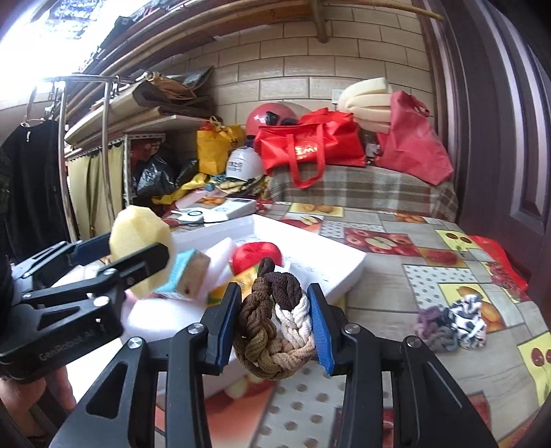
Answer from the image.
Along the camera's viewing axis, the blue sponge located at [187, 272] is 18.6 cm out.
From the lens, the fruit-pattern tablecloth located at [396, 275] is about 29.0 cm away.
The segment joining pixel [112, 295] and the white foam block located at [222, 256] has a length of 17.7 cm.
Relative to the camera, the white foam block located at [222, 256] sits at a depth of 25.3 cm.
